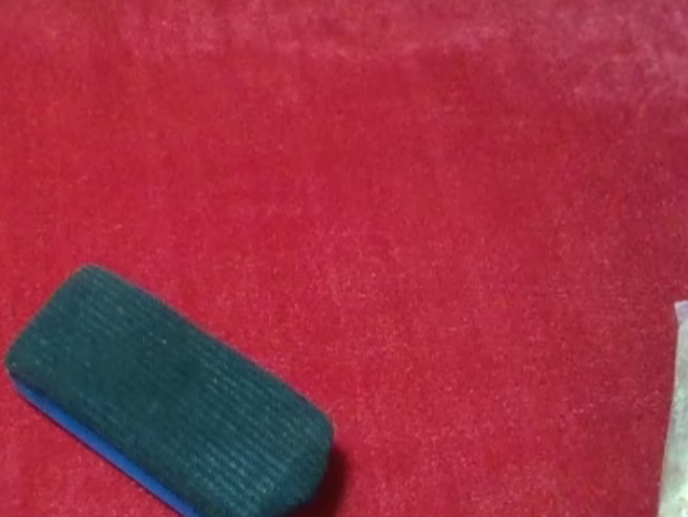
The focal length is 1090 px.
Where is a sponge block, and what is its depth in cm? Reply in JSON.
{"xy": [170, 407], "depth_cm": 37.2}
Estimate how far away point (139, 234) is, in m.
0.444
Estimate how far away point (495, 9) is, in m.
0.517
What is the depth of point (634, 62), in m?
0.500
